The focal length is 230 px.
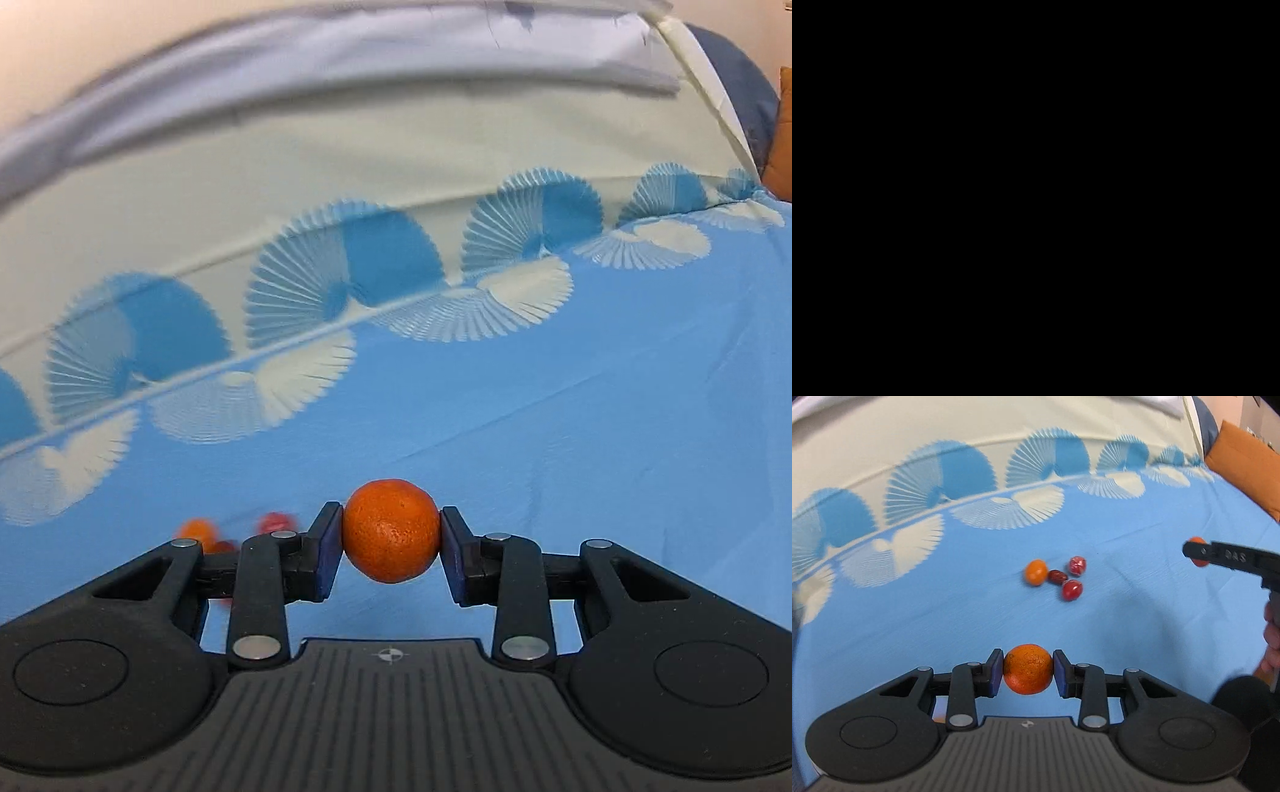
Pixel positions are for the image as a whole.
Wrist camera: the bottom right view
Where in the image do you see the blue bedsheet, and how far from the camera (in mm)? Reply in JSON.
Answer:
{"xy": [914, 609], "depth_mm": 339}

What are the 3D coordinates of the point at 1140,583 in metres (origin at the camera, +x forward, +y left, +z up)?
(0.349, -0.186, 0.026)

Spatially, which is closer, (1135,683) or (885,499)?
(1135,683)

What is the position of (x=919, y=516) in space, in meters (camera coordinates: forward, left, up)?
(0.460, 0.260, 0.194)

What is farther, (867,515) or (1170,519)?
(1170,519)

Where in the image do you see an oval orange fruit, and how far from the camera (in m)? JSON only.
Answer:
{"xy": [1036, 572], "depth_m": 0.343}

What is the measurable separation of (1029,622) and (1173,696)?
0.258m

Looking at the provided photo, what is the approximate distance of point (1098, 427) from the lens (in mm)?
511

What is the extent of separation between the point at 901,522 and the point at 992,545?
243 mm

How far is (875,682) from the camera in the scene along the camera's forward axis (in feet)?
0.853

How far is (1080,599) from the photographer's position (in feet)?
1.101

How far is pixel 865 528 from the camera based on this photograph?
0.403 m

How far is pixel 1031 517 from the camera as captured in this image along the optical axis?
467mm

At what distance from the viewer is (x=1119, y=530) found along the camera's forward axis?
0.435 meters

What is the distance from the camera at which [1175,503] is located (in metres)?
0.515

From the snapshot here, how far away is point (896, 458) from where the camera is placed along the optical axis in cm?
35.5

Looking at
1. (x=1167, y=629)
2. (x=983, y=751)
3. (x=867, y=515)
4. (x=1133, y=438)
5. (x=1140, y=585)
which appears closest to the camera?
(x=983, y=751)

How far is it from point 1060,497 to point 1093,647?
15.16 inches

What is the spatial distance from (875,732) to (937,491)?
524 millimetres
